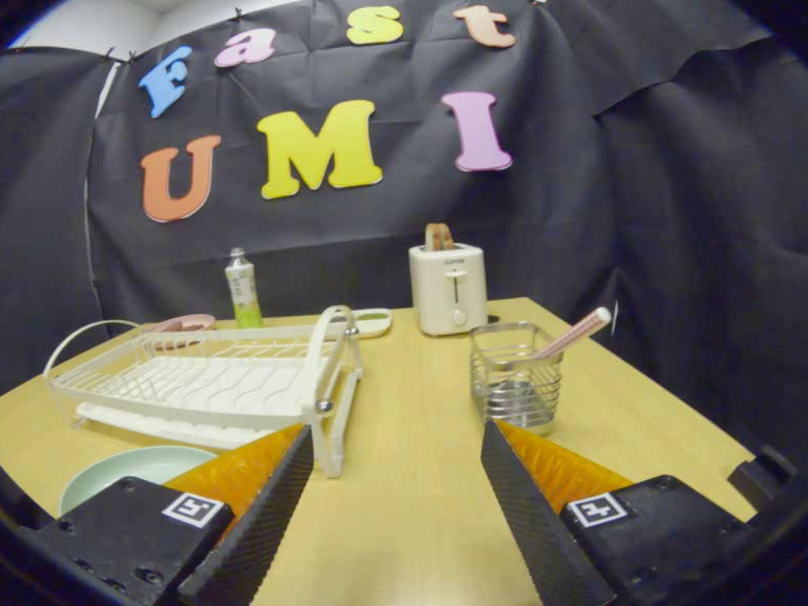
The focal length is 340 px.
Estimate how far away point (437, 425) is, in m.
0.324
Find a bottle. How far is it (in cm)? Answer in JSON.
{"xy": [241, 290], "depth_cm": 65.1}
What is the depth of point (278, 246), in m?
0.875
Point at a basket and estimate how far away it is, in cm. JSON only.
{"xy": [516, 376], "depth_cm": 27.1}
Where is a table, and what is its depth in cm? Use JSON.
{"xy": [405, 529], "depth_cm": 17.9}
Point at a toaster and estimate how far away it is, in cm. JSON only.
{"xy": [448, 288], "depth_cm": 57.9}
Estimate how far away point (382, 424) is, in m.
0.336
